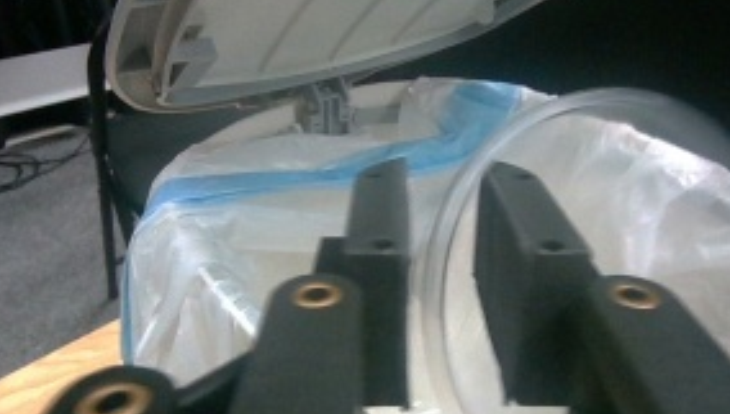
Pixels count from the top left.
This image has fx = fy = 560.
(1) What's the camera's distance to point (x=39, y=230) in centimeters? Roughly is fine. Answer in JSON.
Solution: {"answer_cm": 154}
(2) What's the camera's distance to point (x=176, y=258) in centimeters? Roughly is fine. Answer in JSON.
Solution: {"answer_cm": 16}
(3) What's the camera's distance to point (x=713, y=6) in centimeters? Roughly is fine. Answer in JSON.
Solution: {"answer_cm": 77}
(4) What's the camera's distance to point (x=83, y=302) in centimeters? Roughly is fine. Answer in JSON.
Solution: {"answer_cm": 132}
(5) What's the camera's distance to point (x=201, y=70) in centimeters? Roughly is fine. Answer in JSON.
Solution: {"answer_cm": 16}
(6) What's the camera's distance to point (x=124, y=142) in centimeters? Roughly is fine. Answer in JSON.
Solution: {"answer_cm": 105}
